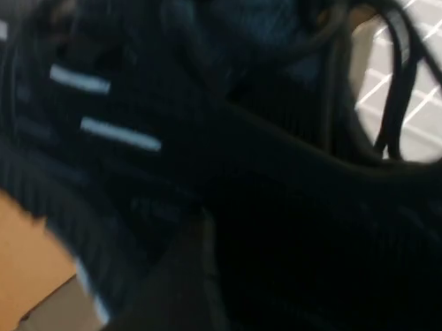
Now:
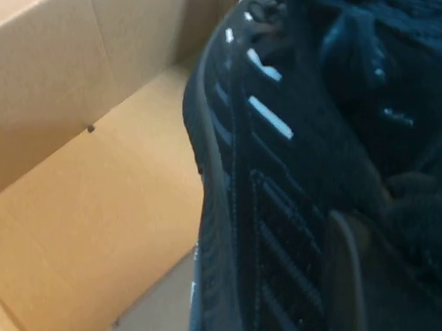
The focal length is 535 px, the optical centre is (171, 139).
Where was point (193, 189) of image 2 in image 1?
hidden
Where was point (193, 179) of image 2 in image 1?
hidden
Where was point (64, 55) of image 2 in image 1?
hidden
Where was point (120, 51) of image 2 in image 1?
hidden
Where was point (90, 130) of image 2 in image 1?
hidden
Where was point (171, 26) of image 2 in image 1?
hidden
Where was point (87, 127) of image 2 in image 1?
hidden
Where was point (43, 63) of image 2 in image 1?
out of view
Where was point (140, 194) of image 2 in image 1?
hidden
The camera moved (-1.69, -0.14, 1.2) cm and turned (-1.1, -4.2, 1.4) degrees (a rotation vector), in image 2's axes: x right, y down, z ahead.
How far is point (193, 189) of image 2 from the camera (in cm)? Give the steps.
Same point in image 1: hidden, so can't triangulate
Depth by eye ~ 39.7 cm
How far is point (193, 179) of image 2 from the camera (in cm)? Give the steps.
Same point in image 1: hidden, so can't triangulate
Depth by eye ~ 40.2 cm
